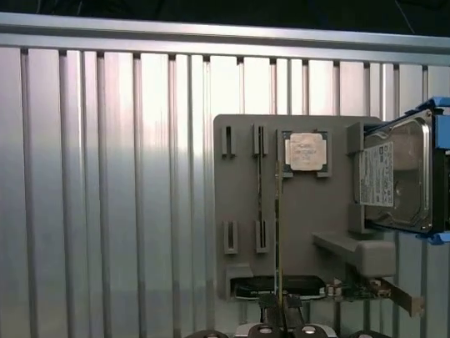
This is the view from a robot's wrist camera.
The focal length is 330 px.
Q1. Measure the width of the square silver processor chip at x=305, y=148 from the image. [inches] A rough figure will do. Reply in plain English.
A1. Measured across, the square silver processor chip at x=305, y=148 comes to 2 inches.

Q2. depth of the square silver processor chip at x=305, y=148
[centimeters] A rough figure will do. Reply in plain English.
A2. The distance between the lens and the square silver processor chip at x=305, y=148 is 38 centimeters.

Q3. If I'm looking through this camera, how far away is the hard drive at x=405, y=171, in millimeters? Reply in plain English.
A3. The hard drive at x=405, y=171 is at a depth of 289 millimeters.

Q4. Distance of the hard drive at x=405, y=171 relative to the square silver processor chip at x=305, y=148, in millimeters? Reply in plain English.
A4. Going straight from the square silver processor chip at x=305, y=148 to the hard drive at x=405, y=171 covers 126 millimeters.

